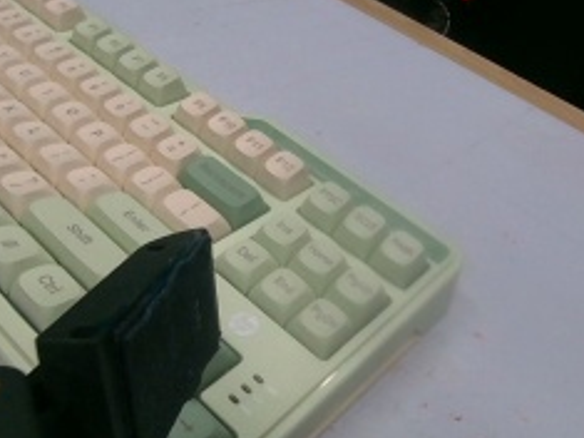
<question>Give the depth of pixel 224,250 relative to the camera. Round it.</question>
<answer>8 inches.</answer>
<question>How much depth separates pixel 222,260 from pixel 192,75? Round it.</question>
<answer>6 inches.</answer>
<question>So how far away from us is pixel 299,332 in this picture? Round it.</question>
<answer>7 inches.</answer>
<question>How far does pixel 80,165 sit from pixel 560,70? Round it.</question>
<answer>70 inches.</answer>
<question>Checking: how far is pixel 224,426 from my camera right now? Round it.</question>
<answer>6 inches.</answer>
